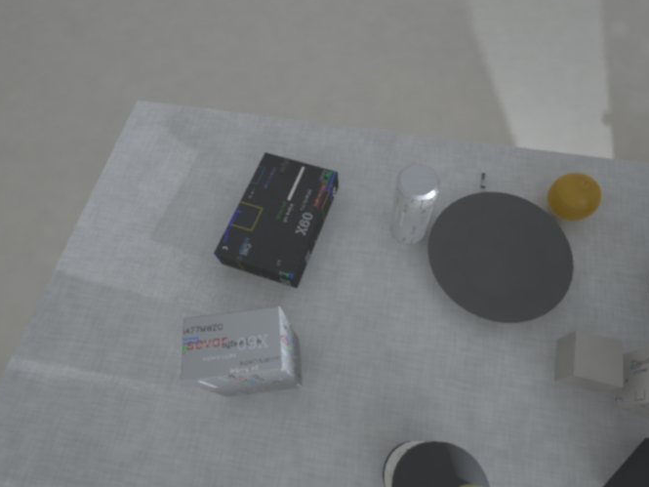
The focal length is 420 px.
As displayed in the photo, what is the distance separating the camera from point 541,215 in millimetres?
606

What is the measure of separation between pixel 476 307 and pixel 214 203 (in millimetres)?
422

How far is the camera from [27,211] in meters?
1.682

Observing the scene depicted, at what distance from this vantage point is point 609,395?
1.689ft

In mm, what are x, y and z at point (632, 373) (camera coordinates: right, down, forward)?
(372, 157, 491)

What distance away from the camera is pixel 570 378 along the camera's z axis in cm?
49.4

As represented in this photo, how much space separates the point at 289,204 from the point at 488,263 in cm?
29.9

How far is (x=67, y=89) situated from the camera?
1.941 meters

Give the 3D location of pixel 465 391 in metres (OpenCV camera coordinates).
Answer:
(0.179, 0.190, 0.531)

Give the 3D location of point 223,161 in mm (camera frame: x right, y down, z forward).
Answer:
(-167, -134, 711)

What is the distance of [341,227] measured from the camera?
2.110 ft

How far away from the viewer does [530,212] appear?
612mm

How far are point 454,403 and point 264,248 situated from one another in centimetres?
32.1

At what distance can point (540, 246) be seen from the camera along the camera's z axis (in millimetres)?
598

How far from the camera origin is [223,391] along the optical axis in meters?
0.505
